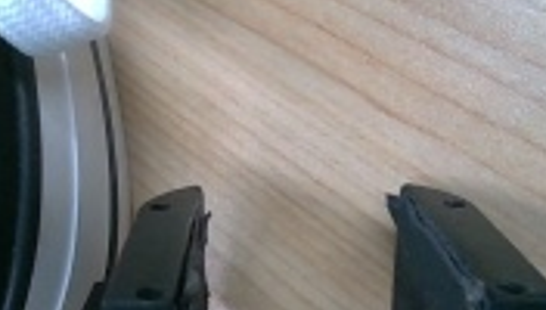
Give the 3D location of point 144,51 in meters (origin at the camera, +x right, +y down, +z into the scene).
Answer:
(-0.024, -0.019, 0.125)

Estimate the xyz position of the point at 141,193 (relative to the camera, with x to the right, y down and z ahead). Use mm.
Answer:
(-24, 7, 124)

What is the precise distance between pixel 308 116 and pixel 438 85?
2.2 centimetres

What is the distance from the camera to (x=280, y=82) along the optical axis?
119 mm

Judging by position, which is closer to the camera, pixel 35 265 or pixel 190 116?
pixel 35 265

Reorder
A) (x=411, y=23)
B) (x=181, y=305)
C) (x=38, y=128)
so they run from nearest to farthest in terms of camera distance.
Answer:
(x=181, y=305) < (x=38, y=128) < (x=411, y=23)

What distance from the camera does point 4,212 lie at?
88mm

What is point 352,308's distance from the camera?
113 mm

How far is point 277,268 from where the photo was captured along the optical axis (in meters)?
0.117

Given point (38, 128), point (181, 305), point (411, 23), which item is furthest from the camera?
point (411, 23)

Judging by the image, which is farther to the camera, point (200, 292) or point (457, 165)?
point (457, 165)

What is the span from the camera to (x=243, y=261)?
0.388ft

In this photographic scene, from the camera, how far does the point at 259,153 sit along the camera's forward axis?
119 mm

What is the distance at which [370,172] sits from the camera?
0.114m

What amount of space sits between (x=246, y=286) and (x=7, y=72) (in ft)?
0.178

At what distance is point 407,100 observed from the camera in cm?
11.3

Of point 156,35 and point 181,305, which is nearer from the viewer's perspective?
point 181,305

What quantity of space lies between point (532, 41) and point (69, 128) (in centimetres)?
7.3

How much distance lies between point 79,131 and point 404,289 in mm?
51

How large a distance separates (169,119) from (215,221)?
21mm

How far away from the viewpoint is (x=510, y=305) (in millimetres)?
66

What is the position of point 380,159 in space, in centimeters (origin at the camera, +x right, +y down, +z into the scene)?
(1.8, 0.1, 11.4)
